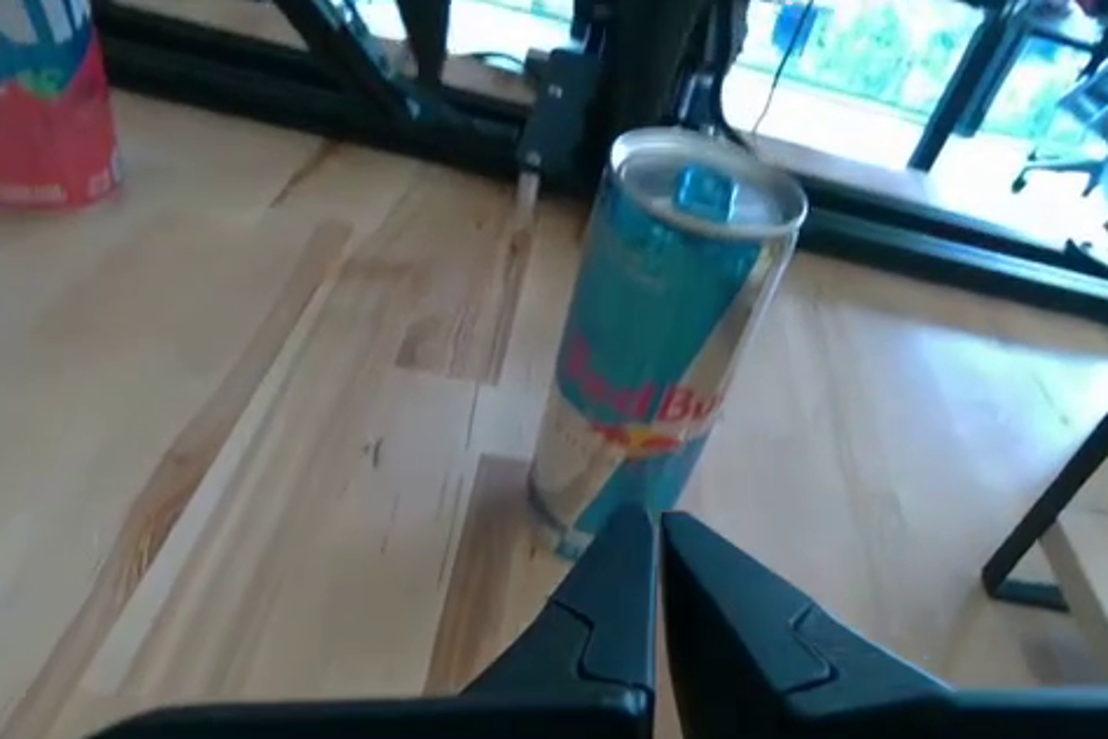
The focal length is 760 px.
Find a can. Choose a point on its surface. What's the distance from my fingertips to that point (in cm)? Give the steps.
Where the fingertips would meet: pixel (674, 538), depth ≈ 10.9 cm
Can: pixel (697, 211), depth ≈ 18.1 cm
Forward = object depth - fingertip depth = 18.1 - 10.9 = 7.2 cm
Right of the fingertips ≈ 1.3 cm
Down from the fingertips ≈ -6.6 cm
Straight-line distance = √(forward² + right² + down²) = √(7.2² + 1.3² + (-6.6)²) = 9.9 cm
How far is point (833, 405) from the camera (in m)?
0.363
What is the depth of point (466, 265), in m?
0.378
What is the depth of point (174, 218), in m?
0.351
